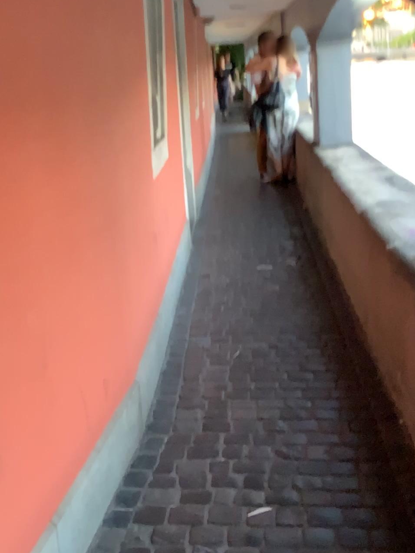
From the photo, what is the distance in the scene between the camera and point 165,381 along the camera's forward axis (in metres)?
3.06

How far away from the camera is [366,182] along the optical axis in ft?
13.9

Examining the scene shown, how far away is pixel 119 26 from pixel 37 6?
0.90 m

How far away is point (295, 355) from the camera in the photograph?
3.29 metres

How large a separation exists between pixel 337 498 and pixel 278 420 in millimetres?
545

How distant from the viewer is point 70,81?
1.93 metres

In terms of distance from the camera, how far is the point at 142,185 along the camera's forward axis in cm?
306

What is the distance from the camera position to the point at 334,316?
12.4 feet

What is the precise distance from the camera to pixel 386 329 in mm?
2783

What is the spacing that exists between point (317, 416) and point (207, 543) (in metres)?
0.84

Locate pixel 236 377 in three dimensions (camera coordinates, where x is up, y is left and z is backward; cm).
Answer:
(-46, -13, -307)

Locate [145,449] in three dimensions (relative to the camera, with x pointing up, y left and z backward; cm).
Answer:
(-64, 23, -252)

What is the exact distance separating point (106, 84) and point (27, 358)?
105 centimetres

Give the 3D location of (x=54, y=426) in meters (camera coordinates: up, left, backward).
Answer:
(-0.41, 0.42, -1.84)

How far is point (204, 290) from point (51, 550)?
2691 mm

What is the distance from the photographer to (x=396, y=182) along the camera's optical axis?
13.5ft

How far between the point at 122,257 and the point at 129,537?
0.98m

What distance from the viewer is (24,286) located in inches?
65.4
